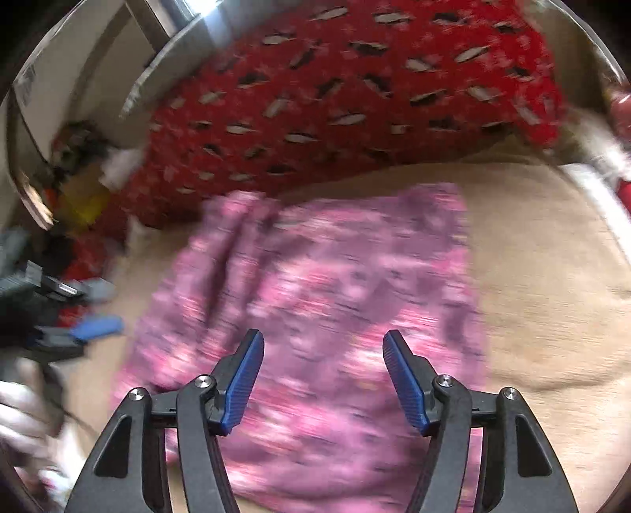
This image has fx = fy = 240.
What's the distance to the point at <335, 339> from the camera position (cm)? Roughly 15 cm
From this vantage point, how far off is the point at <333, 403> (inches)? Roughly 5 in
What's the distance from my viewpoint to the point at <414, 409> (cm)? Roughly 7 cm
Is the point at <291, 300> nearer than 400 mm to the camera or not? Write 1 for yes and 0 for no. 1
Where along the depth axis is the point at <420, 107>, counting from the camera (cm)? Roughly 25 cm
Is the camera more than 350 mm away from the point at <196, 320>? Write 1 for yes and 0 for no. 0
